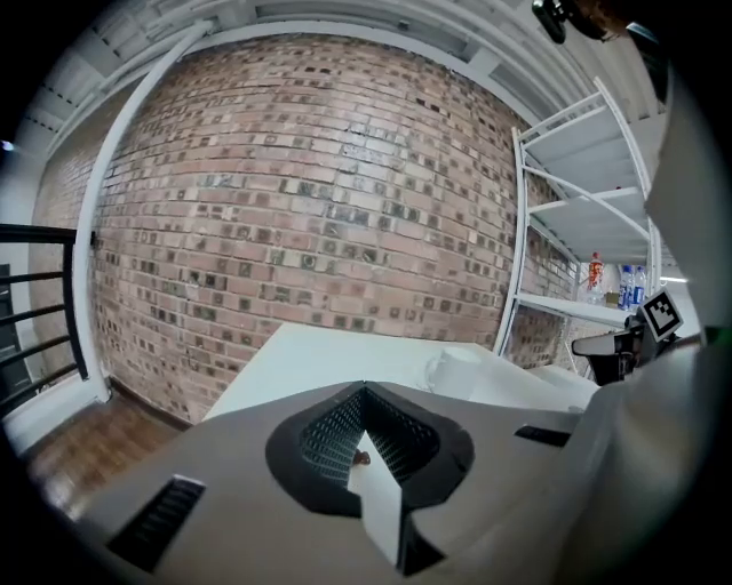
How far from the camera would you say point (231, 295) is? Measure in mm. Answer: Approximately 499 mm.
How far off is the cup located at (471, 373) from whoever took this picture? Measure in mm. Answer: Approximately 256 mm.
What is the distance between the camera and point (268, 143)? Measure in mm. Answer: Approximately 459 mm.
